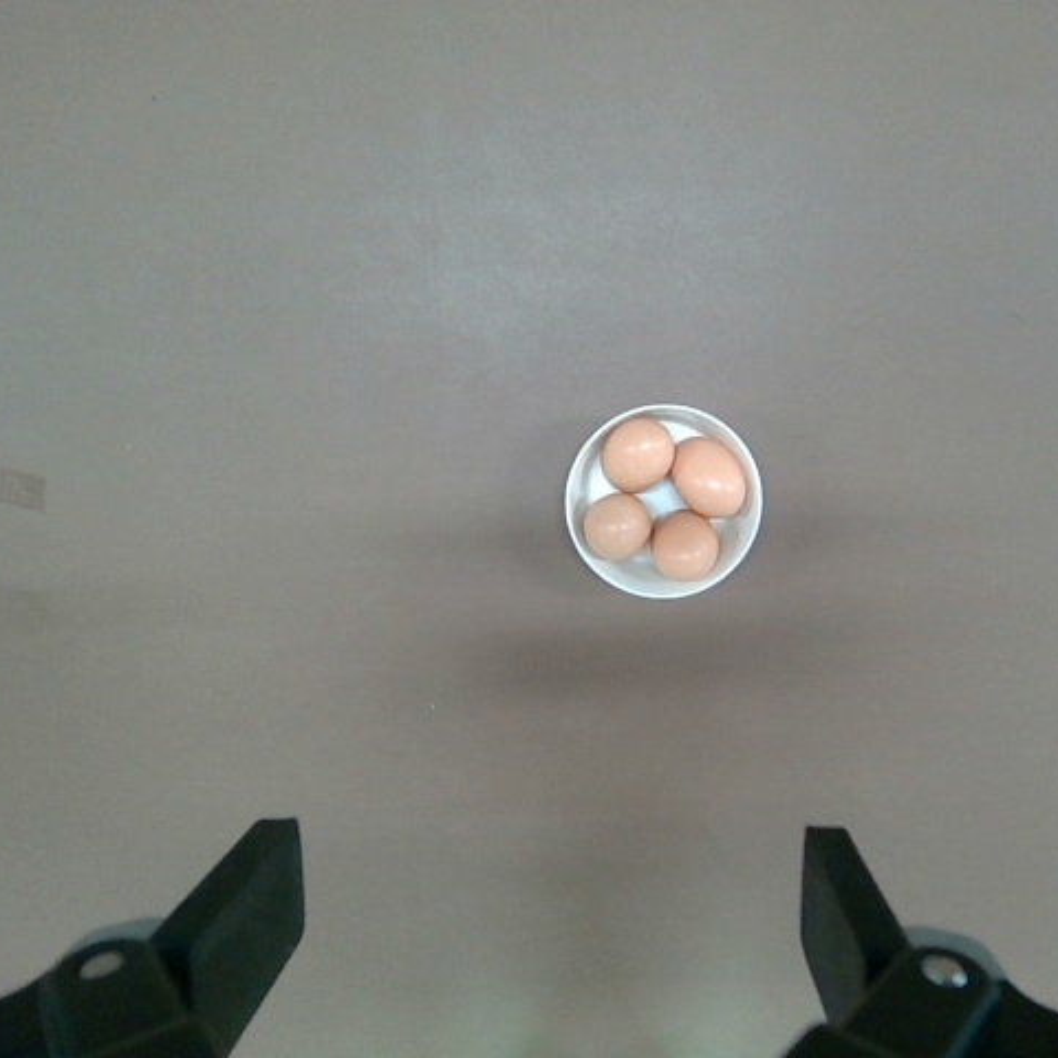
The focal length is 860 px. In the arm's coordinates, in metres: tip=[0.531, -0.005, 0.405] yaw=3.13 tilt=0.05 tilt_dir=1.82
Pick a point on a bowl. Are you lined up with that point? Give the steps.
Bowl: pixel (578, 532)
Spot straight below the gripper: (584, 532)
Error right in the picture ≈ -0.004 m
Error up in the picture ≈ -0.001 m
Picture right, in the arm's axes = (cos(yaw), sin(yaw)) = (cos(3.13), sin(3.13)) = (-1.000, 0.012)
Picture up, in the arm's axes = (-sin(yaw), cos(yaw)) = (-0.012, -1.000)
Move = error right * picture right + error up * picture up = -0.004 * (-1.000, 0.012) + (-0.001) * (-0.012, -1.000) = (0.004, 0.001) m
Target = tip + move = (0.531, -0.005) + (0.004, 0.001) = (0.535, -0.004) m
Length of the move = sqrt(0.004^2 + 0.001^2) = 0.004 m
Lined up (within 0.02 m)? 0.004 < 0.02, so yes
